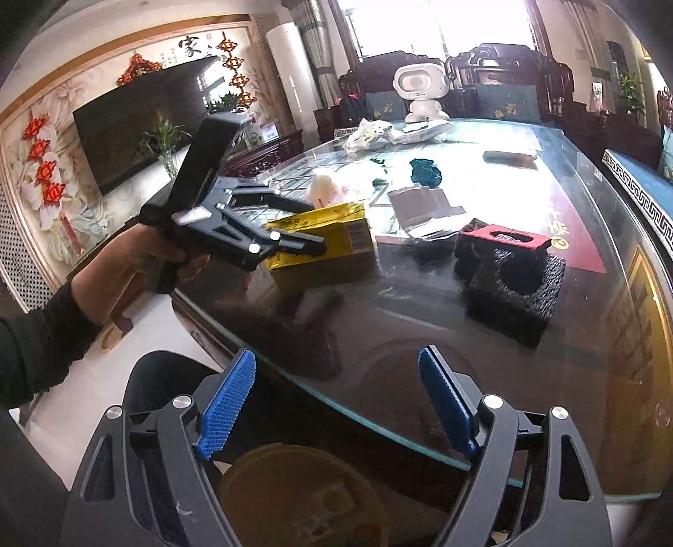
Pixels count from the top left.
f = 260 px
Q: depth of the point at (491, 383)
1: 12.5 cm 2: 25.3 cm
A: 1: 12.5 cm
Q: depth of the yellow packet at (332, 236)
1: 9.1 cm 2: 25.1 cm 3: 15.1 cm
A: 2: 25.1 cm
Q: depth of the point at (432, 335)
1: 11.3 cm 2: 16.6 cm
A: 2: 16.6 cm
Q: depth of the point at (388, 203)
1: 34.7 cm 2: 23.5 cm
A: 1: 34.7 cm
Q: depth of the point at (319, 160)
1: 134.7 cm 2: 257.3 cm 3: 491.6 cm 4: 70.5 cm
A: 4: 70.5 cm
